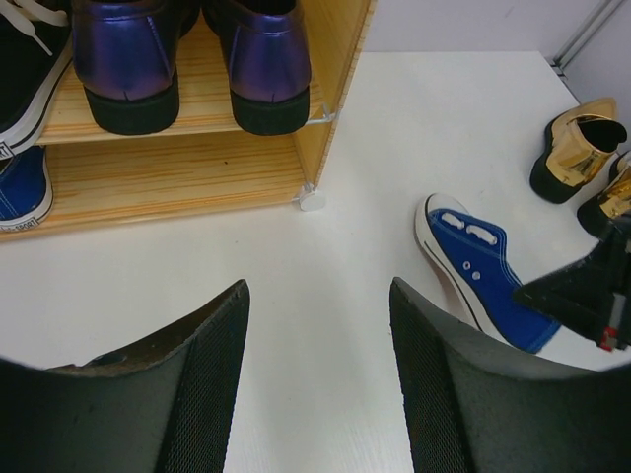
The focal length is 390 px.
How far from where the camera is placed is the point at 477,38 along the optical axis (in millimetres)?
747

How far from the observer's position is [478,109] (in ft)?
2.252

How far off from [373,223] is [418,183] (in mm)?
108

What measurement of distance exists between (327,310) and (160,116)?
10.62 inches

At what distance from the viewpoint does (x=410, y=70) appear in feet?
2.299

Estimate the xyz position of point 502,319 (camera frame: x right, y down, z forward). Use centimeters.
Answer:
(18.7, 8.4, 39.6)

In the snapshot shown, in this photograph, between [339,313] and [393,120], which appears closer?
[339,313]

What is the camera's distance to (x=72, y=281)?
0.412 meters

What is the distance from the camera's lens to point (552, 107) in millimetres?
736

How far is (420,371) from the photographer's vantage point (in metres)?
0.101

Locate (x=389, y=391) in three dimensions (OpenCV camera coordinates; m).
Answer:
(0.076, 0.169, 0.424)

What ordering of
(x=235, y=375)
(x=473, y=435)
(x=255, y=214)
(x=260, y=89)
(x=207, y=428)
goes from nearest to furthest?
(x=473, y=435), (x=207, y=428), (x=235, y=375), (x=260, y=89), (x=255, y=214)

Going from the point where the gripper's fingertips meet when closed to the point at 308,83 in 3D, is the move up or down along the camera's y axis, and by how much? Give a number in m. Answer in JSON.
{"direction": "up", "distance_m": 0.155}

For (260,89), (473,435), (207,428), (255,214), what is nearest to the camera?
(473,435)

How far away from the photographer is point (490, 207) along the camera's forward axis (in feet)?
1.907

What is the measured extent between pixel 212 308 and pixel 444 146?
0.587 metres

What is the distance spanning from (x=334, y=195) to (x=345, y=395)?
0.258 m

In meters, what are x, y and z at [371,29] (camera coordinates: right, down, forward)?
(0.086, -0.360, 0.660)

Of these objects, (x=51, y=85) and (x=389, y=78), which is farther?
(x=389, y=78)

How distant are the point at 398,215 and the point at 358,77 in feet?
0.912

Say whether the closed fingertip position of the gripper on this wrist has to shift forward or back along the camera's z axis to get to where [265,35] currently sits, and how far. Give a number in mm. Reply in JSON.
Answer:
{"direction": "forward", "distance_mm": 147}

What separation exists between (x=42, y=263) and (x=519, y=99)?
802 mm

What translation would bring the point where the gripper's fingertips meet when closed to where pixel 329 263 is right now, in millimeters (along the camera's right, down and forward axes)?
(12, 13, 334)

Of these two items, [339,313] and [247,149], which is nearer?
[339,313]

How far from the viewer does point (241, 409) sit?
1.269ft

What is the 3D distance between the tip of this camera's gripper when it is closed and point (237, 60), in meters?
0.239

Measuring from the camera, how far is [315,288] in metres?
0.464
